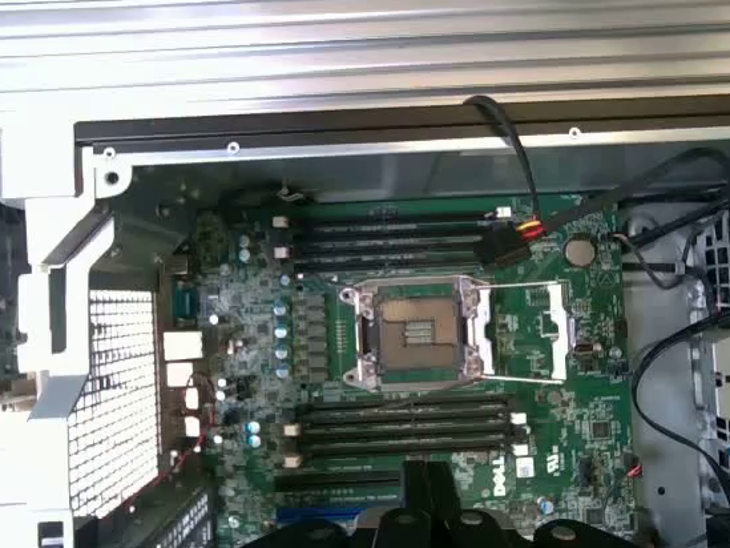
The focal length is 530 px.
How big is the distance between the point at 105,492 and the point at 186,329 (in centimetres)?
11.6

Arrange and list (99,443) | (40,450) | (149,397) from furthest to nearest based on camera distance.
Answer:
(149,397), (99,443), (40,450)

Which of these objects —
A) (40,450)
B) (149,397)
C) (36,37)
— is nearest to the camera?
(40,450)

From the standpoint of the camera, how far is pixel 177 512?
295mm

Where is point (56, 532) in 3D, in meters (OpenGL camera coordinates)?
(-0.121, -0.102, -0.208)

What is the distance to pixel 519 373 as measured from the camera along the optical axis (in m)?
0.352

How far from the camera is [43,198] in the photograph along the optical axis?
21.6cm

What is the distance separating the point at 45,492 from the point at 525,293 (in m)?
0.287

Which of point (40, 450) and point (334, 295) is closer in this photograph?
point (40, 450)

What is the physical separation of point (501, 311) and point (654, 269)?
115mm

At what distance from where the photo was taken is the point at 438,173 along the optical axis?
0.295 m

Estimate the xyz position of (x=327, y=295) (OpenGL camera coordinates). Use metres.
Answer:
(-0.025, -0.015, -0.360)

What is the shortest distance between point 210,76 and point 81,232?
0.210m

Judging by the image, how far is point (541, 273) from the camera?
0.355m

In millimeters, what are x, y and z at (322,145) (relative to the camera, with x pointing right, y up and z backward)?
(-17, 51, -211)

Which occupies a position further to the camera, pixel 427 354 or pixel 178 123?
pixel 427 354

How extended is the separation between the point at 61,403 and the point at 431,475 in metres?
0.161

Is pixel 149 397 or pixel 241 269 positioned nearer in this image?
pixel 149 397

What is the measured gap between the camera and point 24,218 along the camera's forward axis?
1.152ft

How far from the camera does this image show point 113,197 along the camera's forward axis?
0.220 metres

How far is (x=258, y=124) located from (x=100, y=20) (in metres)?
0.271

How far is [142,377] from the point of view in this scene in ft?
1.015

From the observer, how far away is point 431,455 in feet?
1.152
